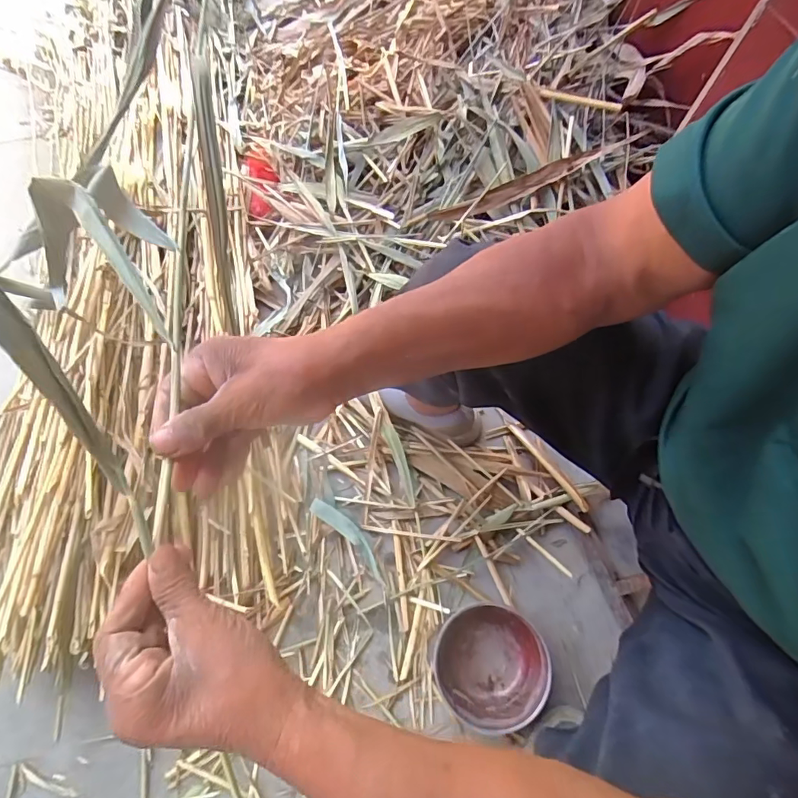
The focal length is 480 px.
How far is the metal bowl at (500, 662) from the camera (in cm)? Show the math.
Opposite edges: (492, 604), (492, 735)
Physical span ≈ 19.3 cm
Span in the image = 735 - 604 = 131 px
Depth = focal length · physical span / span in the image = 480 · 19.3 / 131 = 70.7 cm
